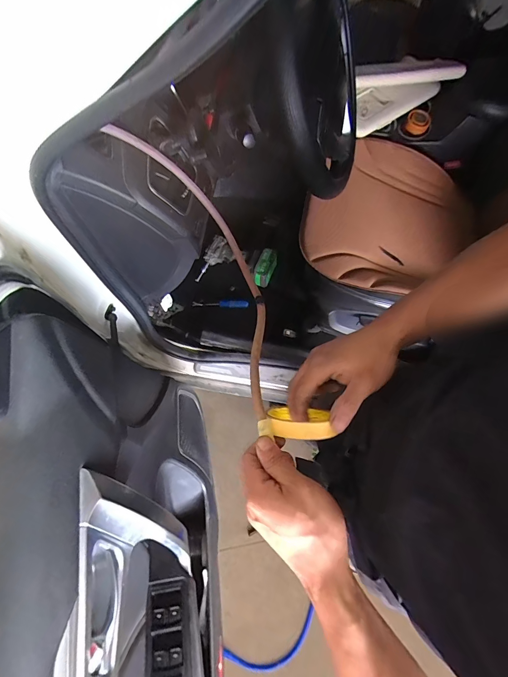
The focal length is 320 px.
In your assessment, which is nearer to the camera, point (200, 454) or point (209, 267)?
point (200, 454)

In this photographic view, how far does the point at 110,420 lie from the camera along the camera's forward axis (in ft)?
1.39

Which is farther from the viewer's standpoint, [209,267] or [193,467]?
[209,267]

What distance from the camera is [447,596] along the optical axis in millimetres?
240

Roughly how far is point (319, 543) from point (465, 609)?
10.5 centimetres

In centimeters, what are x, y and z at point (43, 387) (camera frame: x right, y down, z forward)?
(-21.8, 5.1, 33.4)

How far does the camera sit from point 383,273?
0.82m

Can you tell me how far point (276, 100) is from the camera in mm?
468

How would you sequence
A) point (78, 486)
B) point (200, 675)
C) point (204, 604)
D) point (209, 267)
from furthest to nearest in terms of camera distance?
1. point (209, 267)
2. point (204, 604)
3. point (200, 675)
4. point (78, 486)

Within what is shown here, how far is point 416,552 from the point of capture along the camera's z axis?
270 mm

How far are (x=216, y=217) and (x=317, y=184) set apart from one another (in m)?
0.19

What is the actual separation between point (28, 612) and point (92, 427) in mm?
166

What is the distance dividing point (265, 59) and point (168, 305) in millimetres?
632

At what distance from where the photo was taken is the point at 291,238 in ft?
3.94

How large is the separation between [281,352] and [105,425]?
2.273ft

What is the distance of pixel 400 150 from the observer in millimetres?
903

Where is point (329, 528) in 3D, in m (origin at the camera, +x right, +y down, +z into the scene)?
(0.064, 0.161, 0.273)

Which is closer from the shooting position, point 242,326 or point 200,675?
point 200,675

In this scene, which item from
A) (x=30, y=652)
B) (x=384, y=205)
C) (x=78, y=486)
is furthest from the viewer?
(x=384, y=205)

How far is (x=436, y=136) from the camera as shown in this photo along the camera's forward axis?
96.7cm

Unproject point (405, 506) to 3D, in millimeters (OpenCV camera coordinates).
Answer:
(132, 147, 282)

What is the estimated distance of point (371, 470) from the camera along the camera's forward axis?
32.7cm

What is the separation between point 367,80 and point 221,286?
716 mm
